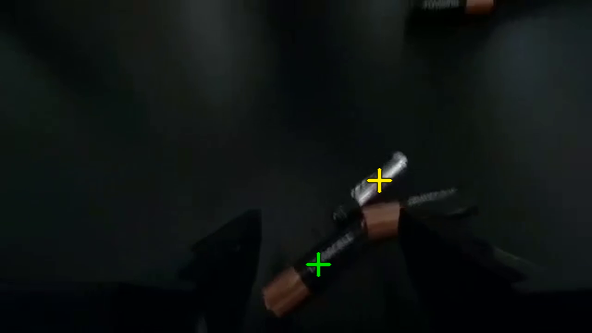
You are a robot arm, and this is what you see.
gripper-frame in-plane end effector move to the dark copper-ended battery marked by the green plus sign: 0.3cm to the left, then 2.4cm down
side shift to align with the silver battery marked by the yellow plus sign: 2.7cm to the right
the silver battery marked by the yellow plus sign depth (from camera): 14.3cm
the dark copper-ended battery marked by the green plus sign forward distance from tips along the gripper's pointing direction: 0.5cm
